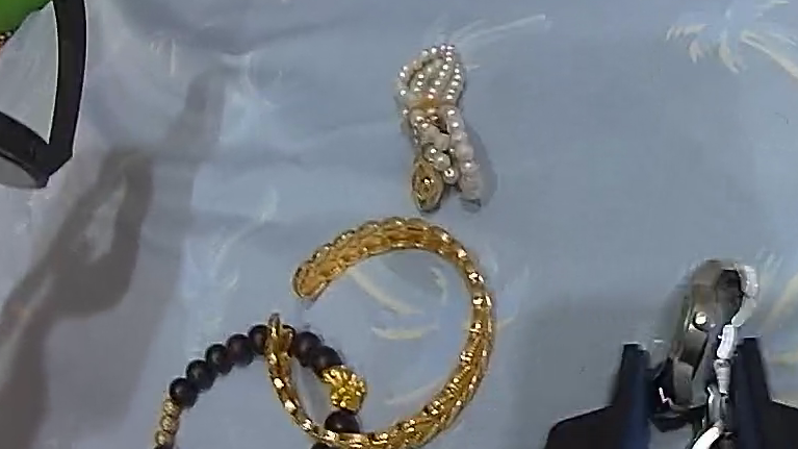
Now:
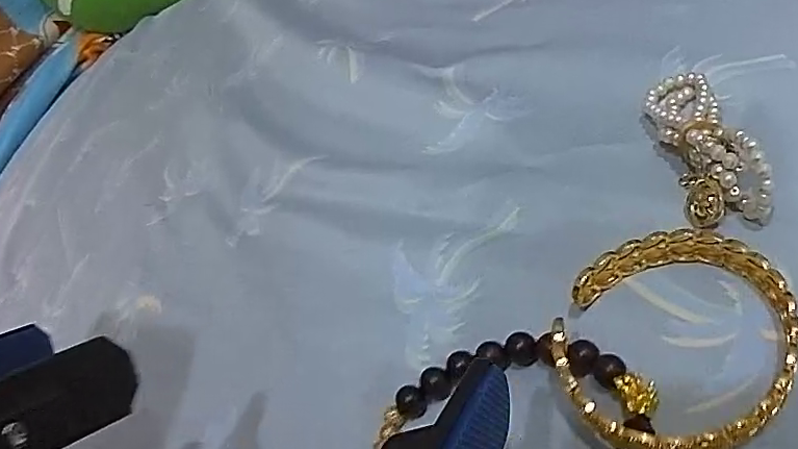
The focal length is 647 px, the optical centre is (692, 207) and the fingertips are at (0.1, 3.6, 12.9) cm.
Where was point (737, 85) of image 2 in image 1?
[490, 53]
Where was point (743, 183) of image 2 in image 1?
[456, 165]
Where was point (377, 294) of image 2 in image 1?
[168, 289]
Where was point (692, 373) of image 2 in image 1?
[393, 365]
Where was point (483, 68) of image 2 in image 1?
[277, 51]
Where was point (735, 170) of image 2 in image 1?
[447, 151]
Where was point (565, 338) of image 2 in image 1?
[286, 330]
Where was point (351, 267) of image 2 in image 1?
[153, 263]
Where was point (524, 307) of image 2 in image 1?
[267, 299]
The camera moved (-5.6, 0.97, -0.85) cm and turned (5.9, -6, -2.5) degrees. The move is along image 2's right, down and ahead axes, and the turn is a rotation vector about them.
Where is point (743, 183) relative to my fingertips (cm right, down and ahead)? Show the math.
In image 1: (456, 165)
Lens distortion: small
With the camera's turn undone = (456, 165) rotated by (-5.9, 6, 2.5) degrees = (531, 224)
Shift in x = 531 - 743 = -212 px
Pixels from centre = 531 - 692 = -161 px
Depth = (focal length * move right - pixels from centre * move ahead) / shift = (647 * (-5.6) - (-161) * (-0.85)) / (-212) = (-3623.2 - 136.85) / (-212) = -3760.05 / (-212) = 17.7 cm
Right of the camera = (x - centre x) * depth / focal length = (743 - 692) * 17.7 / 647 = 1.4 cm
Down from the camera = (y - centre y) * depth / focal length = (183 - 207) * 17.7 / 647 = -0.7 cm
Offset = (right, down, depth) - fingertips = (1.4, -0.7, 17.7) - (0.1, 3.6, 12.9) = (1.3, -4.3, 4.8) cm
Would the fingertips close on that exact spot? no
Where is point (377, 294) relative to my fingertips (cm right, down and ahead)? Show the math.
In image 1: (168, 289)
Lens distortion: too large to triangulate
Depth ~ 17.4 cm
Right of the camera ~ -9.3 cm
Down from the camera ~ 2.6 cm
Offset = (right, down, depth) - fingertips = (-9.3, 2.6, 17.4) - (0.1, 3.6, 12.9) = (-9.4, -1.0, 4.5) cm
Would the fingertips close on that exact spot? no
